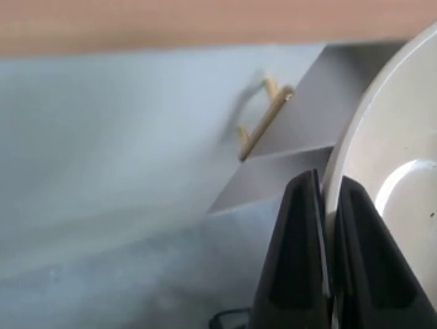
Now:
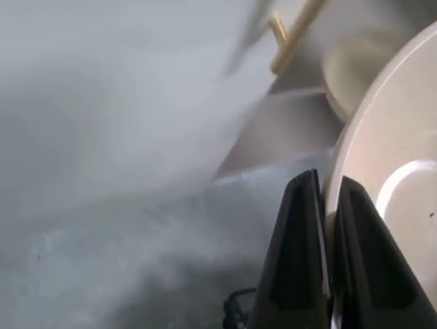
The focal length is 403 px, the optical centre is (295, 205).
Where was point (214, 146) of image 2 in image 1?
[200, 197]
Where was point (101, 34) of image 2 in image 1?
[112, 151]
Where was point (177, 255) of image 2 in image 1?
[172, 279]
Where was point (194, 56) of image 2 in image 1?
[177, 152]
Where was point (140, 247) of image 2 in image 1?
[141, 272]
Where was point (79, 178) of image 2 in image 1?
[93, 223]
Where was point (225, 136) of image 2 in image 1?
[209, 190]
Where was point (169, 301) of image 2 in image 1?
[164, 318]
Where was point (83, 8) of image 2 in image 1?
[101, 142]
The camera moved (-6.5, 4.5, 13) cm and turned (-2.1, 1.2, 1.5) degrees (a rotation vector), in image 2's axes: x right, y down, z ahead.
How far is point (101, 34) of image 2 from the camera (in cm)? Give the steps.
Match in image 1: (112, 151)
Lens distortion: small
With the camera's turn undone = (112, 151) rotated by (2.1, -1.2, -1.5) degrees = (99, 140)
Shift in y = 140 - 34 = 106 px
Pixels from centre = 140 - 205 = -65 px
Depth = (focal length * move down - pixels from centre * move ahead) / shift = (403 * 4.5 - (-65) * 13) / 106 = (1813.5 - (-845)) / 106 = 2658.5 / 106 = 25.1 cm
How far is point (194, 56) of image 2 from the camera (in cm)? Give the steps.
Match in image 1: (177, 152)
Lens distortion: small
With the camera's turn undone = (177, 152) rotated by (2.1, -1.2, -1.5) degrees = (166, 140)
Shift in y = 140 - 56 = 84 px
Pixels from centre = 140 - 205 = -65 px
Depth = (focal length * move down - pixels from centre * move ahead) / shift = (403 * 4.5 - (-65) * 13) / 84 = (1813.5 - (-845)) / 84 = 2658.5 / 84 = 31.6 cm
